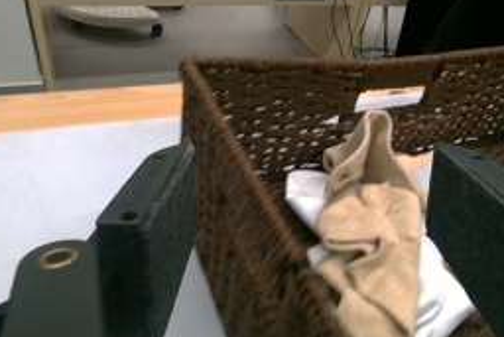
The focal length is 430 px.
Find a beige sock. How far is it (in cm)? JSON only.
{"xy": [367, 231], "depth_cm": 28.3}
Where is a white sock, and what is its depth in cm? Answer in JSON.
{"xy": [430, 308], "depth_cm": 26.3}
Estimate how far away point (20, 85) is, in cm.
140.1
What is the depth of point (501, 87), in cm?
42.9
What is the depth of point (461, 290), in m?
0.278
